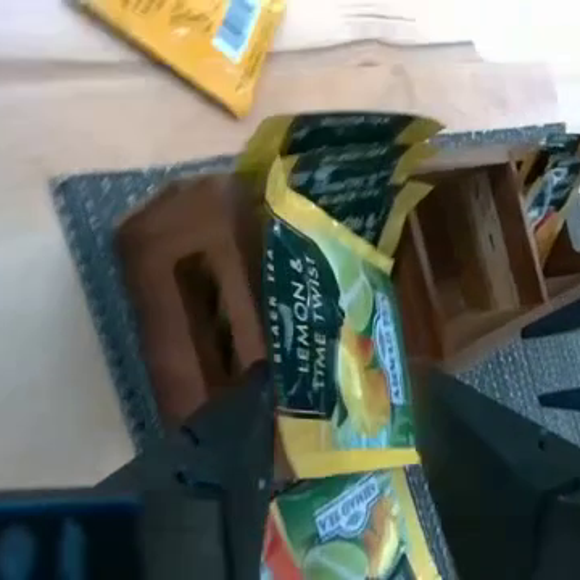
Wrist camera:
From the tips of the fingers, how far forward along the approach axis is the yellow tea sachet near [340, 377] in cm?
Roughly 1.0 centimeters.
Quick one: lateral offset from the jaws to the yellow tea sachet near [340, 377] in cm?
That's 0.2 centimeters to the left.
